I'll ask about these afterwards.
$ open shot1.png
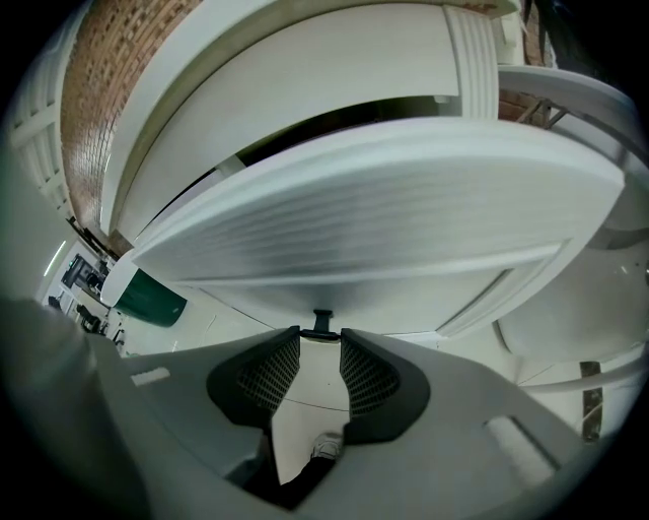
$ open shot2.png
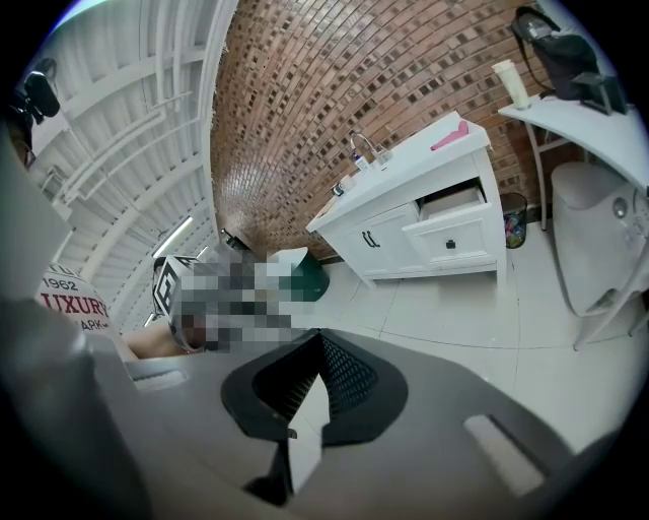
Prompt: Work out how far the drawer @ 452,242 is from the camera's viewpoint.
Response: Around 42.2 cm.

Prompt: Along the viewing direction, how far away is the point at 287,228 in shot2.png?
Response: Around 237.0 cm.

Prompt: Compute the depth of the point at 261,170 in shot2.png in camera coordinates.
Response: Around 166.6 cm.

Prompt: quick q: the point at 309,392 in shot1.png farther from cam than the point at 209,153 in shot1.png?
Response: Yes.

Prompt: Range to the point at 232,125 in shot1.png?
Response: Around 12.2 cm.

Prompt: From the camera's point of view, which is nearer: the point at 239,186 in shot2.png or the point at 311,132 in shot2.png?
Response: The point at 311,132 in shot2.png.

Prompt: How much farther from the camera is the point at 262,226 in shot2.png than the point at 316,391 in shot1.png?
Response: 236.4 cm.

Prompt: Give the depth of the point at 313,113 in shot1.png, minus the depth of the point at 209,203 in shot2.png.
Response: -354.7 cm.

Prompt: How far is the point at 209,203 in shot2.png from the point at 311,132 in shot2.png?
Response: Around 415.0 cm.

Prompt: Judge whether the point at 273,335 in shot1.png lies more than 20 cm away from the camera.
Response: No.

